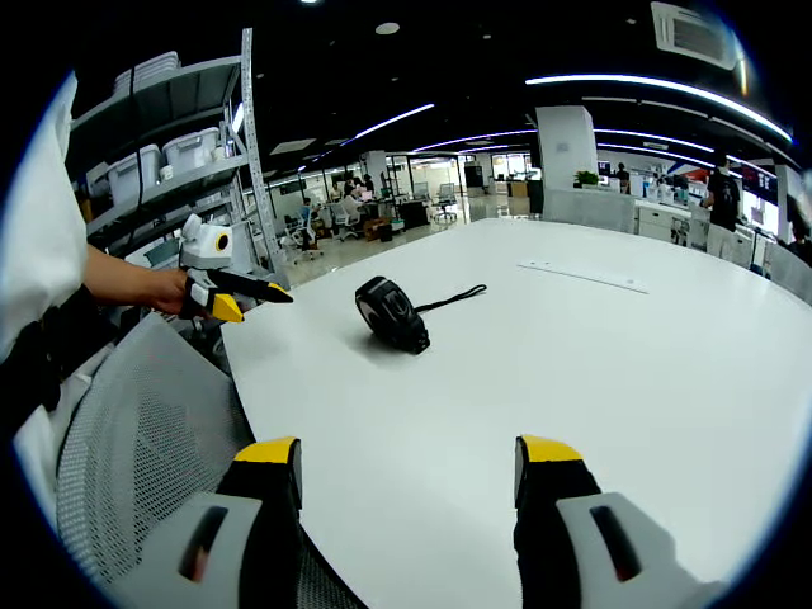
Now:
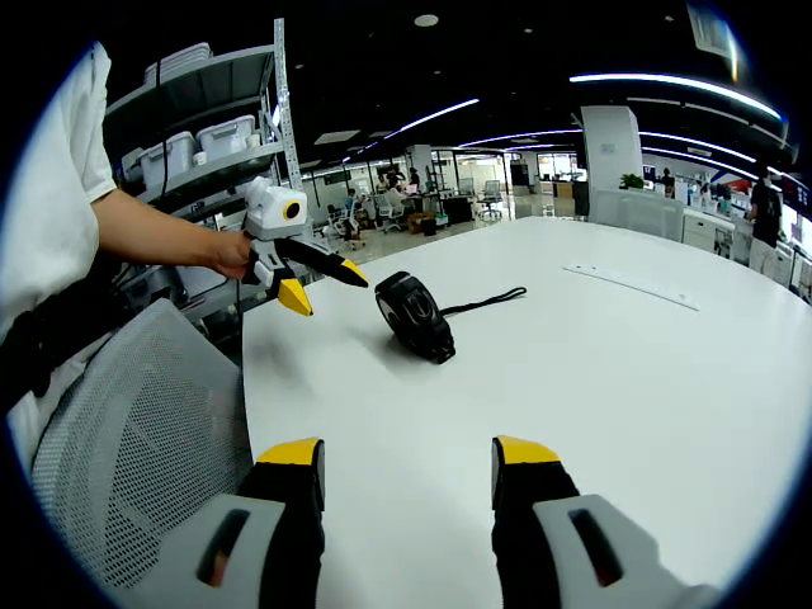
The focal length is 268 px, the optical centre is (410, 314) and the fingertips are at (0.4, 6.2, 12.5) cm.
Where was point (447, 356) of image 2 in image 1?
[423, 347]
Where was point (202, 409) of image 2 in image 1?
[203, 415]
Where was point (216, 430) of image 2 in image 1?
[218, 435]
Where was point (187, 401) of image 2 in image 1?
[188, 410]
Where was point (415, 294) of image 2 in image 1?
[393, 295]
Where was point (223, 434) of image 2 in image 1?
[225, 438]
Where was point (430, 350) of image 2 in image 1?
[408, 343]
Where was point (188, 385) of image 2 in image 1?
[186, 394]
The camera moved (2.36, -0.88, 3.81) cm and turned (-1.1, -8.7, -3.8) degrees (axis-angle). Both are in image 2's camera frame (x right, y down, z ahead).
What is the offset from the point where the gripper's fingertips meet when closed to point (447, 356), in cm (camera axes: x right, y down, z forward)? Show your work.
In image 1: (423, 347)
Lens distortion: small
Without the rotation = (423, 347) rotated by (1.1, 8.7, 3.8) degrees = (462, 345)
Shift in x = 462 - 447 = 15 px
Pixels from centre = 462 - 410 = 52 px
Depth = (focal length * move right - pixels from centre * move ahead) / shift = (268 * 2.36 - 52 * 3.81) / 15 = (632.48 - 198.12) / 15 = 434.36 / 15 = 29.0 cm
Right of the camera = (x - centre x) * depth / focal length = (447 - 410) * 29.0 / 268 = 4.0 cm
Down from the camera = (y - centre y) * depth / focal length = (356 - 314) * 29.0 / 268 = 4.5 cm
From the fingertips = (right, down, depth) - fingertips = (4.0, 4.5, 29.0) - (0.4, 6.2, 12.5) = (3.6, -1.7, 16.5) cm
Between the fingers? no
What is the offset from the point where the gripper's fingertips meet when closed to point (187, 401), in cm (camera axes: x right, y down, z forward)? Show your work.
In image 1: (188, 410)
Lens distortion: too large to triangulate
Estimated depth: about 18.8 cm
Right of the camera: about -22.4 cm
Down from the camera: about 8.7 cm
From the fingertips = (right, down, depth) - fingertips = (-22.4, 8.7, 18.8) - (0.4, 6.2, 12.5) = (-22.8, 2.5, 6.3) cm
Between the fingers? no
